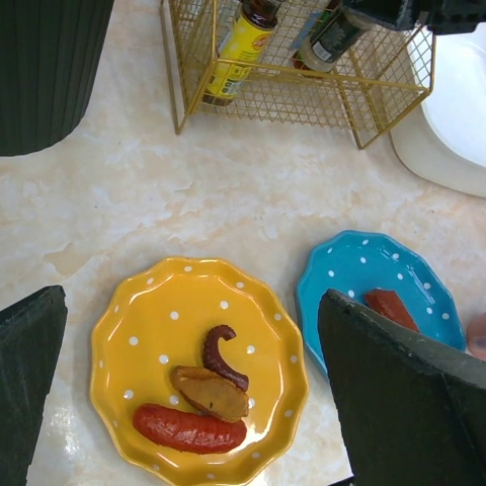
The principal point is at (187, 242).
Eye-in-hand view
1. How far is the yellow-capped sauce bottle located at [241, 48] from the fingertips along the camera's axes (x forward, y right, z down)? Express x, y, z in millimeters as the signed offset from the fingertips to it.
(259, 51, -202)
